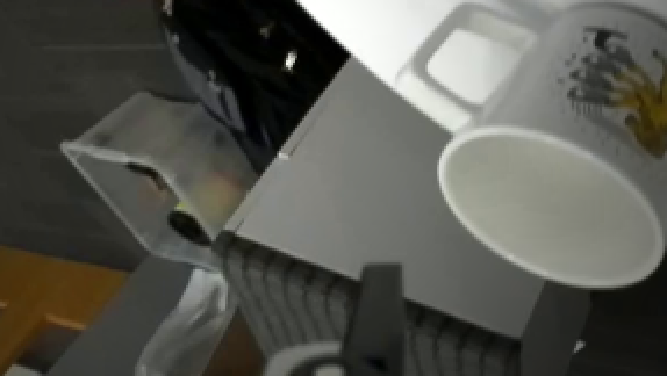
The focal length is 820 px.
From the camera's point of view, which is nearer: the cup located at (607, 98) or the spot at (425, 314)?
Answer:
the cup located at (607, 98)
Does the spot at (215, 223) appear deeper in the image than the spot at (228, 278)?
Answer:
yes
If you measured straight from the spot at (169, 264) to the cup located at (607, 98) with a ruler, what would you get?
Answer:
2.78 m
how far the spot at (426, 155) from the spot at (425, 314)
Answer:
0.28 m
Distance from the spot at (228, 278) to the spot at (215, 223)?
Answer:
0.86 m
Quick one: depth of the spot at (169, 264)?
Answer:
2.97 m
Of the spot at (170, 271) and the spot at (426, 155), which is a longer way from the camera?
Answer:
the spot at (170, 271)
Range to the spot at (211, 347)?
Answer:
2.25 m
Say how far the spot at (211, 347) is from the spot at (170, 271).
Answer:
0.75 m
